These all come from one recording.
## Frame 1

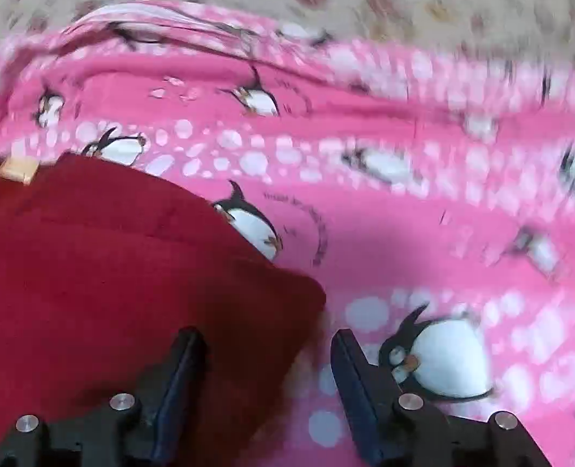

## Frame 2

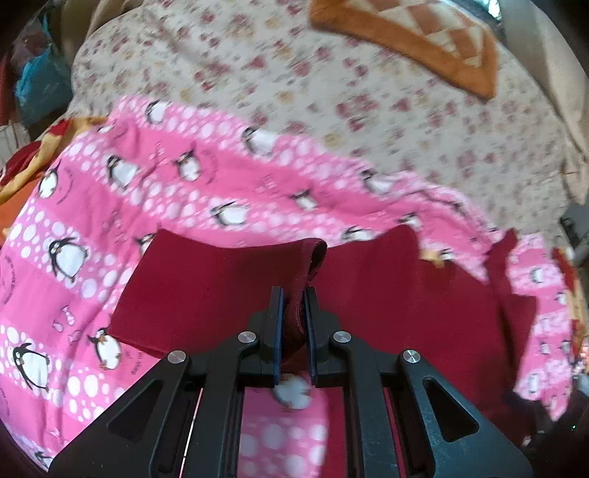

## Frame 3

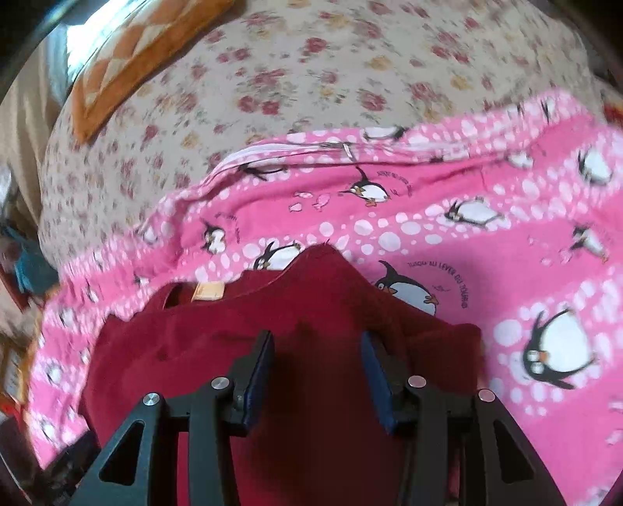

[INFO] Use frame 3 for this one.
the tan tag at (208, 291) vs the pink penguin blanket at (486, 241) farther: tan tag
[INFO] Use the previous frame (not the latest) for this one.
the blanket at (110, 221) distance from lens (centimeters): 22.0
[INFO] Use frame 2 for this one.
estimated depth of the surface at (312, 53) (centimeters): 27.3
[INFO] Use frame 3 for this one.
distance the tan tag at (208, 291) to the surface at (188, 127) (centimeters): 22.3
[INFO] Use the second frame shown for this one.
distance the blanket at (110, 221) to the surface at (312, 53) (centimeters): 38.6
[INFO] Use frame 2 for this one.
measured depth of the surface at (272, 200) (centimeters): 33.6
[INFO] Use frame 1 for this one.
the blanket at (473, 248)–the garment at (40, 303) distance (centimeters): 21.3
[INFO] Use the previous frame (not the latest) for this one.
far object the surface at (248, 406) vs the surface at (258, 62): surface at (258, 62)
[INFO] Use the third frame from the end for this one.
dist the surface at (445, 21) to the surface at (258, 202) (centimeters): 24.7
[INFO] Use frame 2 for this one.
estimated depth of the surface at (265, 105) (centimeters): 31.4
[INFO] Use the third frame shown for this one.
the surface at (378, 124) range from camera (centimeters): 21.1
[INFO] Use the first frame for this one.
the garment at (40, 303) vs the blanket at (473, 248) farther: blanket
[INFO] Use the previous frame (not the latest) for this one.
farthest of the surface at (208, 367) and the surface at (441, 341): surface at (441, 341)
